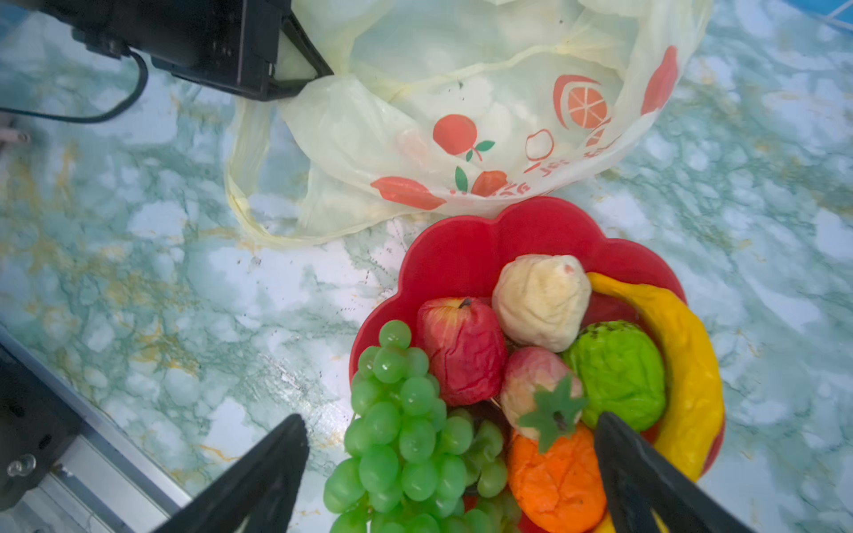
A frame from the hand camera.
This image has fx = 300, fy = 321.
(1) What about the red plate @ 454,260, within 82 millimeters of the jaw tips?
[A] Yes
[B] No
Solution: [B] No
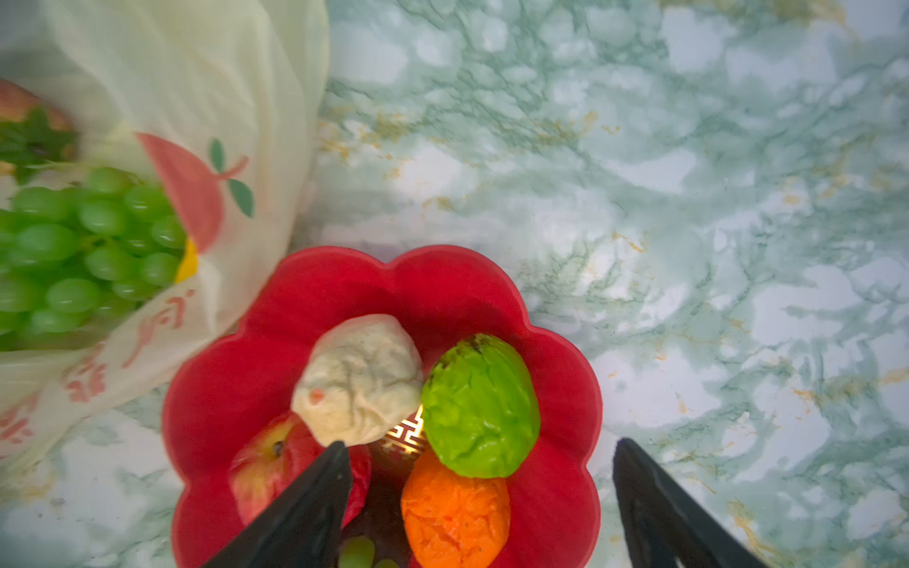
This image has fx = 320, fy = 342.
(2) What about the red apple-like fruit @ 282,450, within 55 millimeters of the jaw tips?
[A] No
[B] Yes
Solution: [A] No
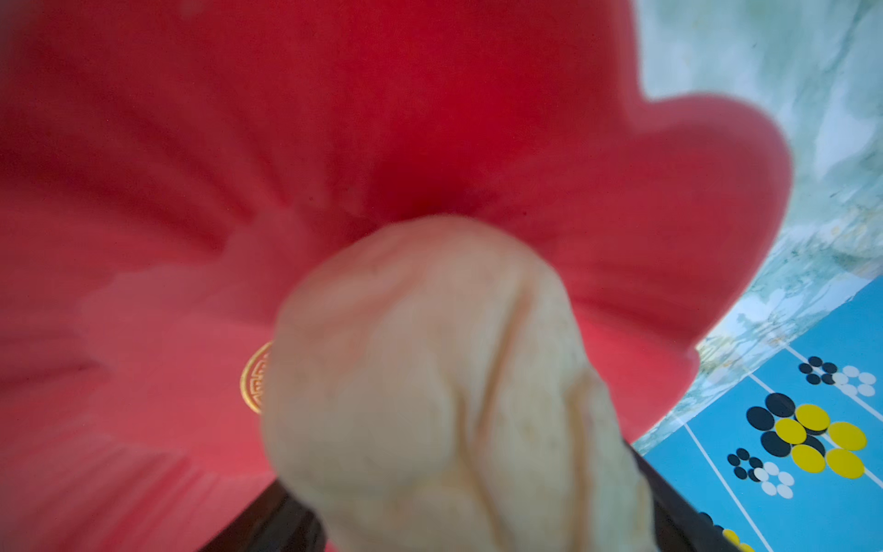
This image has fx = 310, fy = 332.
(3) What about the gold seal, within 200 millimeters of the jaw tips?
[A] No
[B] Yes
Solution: [B] Yes
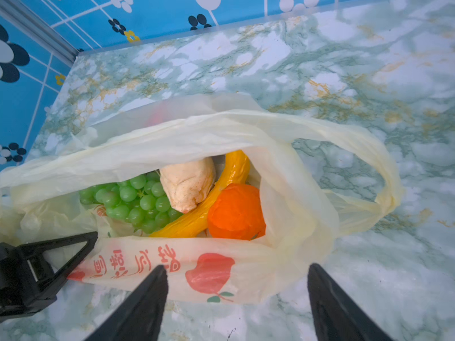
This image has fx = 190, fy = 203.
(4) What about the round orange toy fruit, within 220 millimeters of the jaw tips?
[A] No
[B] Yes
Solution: [B] Yes
